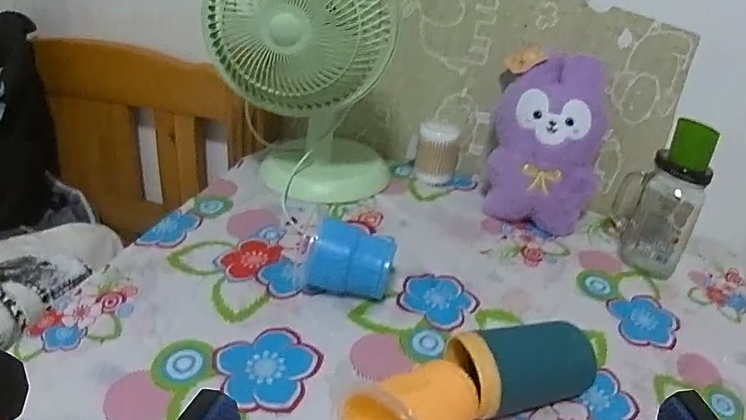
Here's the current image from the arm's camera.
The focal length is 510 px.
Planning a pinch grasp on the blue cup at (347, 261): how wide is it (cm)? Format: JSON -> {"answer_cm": 7.4}
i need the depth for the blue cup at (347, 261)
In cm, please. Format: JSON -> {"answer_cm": 43.3}
